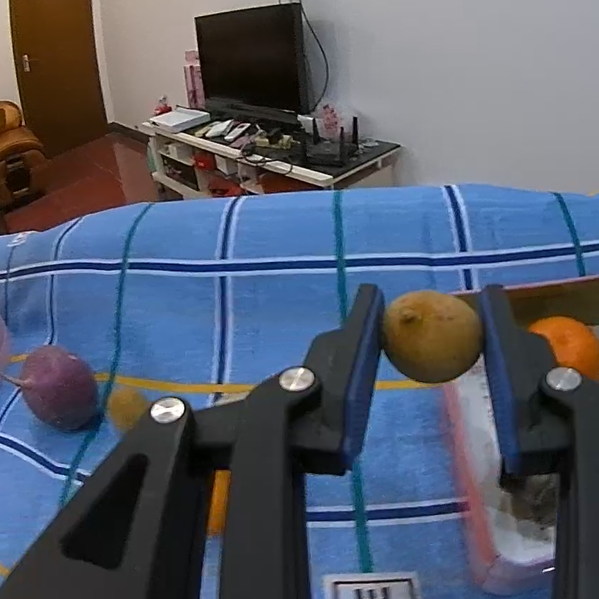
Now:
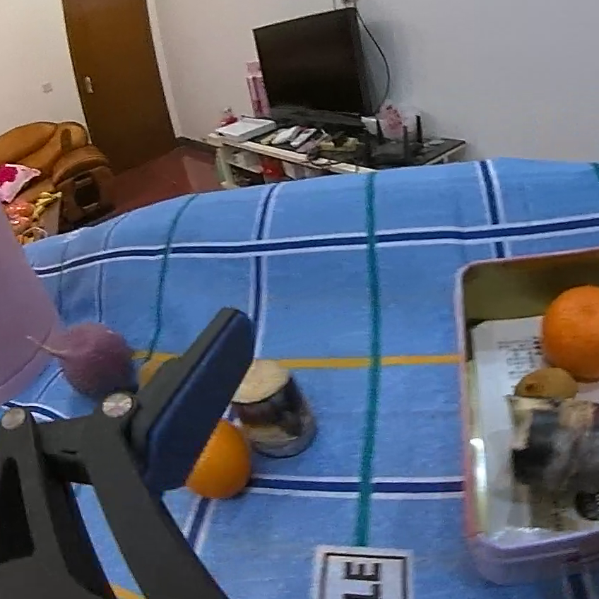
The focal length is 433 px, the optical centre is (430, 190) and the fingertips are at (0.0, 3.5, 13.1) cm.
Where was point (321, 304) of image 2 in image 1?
[291, 328]
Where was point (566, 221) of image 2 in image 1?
[530, 250]
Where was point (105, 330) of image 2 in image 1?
[67, 355]
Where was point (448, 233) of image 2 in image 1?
[418, 259]
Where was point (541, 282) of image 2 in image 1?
[511, 311]
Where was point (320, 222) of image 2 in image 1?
[287, 242]
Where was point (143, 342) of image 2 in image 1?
[103, 364]
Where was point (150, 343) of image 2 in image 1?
[110, 365]
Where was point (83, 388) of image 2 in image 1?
[49, 418]
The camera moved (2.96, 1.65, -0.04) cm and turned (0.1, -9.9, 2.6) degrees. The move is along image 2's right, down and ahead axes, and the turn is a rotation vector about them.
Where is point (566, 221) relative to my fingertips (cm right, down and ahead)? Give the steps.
Same point in image 1: (530, 250)
Lens distortion: small
Without the rotation = (530, 250) rotated by (-0.1, 9.9, -2.6) degrees = (616, 248)
Shift in x = 616 - 566 = 50 px
Pixels from centre = 616 - 430 = 186 px
Depth = (focal length · move right - pixels from centre · move ahead) / shift = (433 · 2.96 - 186 · (-0.04)) / 50 = (1281.68 - (-7.44)) / 50 = 1289.12 / 50 = 25.8 cm
Right of the camera ≈ 8.4 cm
Down from the camera ≈ 1.9 cm
From the fingertips = (right, down, depth) - fingertips = (8.4, 1.9, 25.8) - (0.0, 3.5, 13.1) = (8.4, -1.6, 12.7) cm
Between the fingers? no
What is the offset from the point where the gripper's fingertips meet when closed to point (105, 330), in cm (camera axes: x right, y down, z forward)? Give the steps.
Same point in image 1: (67, 355)
Lens distortion: too large to triangulate
Depth ≈ 19.6 cm
Right of the camera ≈ -19.5 cm
Down from the camera ≈ 8.4 cm
From the fingertips = (right, down, depth) - fingertips = (-19.5, 8.4, 19.6) - (0.0, 3.5, 13.1) = (-19.5, 4.9, 6.5) cm
Between the fingers? no
